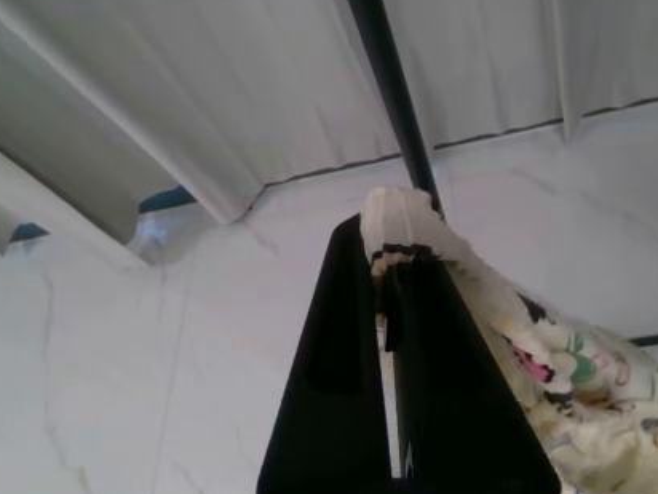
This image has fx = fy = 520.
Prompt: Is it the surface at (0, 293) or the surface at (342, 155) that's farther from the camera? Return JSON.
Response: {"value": "surface at (0, 293)"}

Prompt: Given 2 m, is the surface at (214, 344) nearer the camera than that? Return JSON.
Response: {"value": true}

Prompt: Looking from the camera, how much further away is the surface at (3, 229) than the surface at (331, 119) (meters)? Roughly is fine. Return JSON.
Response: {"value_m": 0.3}

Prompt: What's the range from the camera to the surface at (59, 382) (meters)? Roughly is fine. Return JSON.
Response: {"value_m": 1.6}

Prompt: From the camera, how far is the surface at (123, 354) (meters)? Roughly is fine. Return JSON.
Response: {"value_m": 1.5}

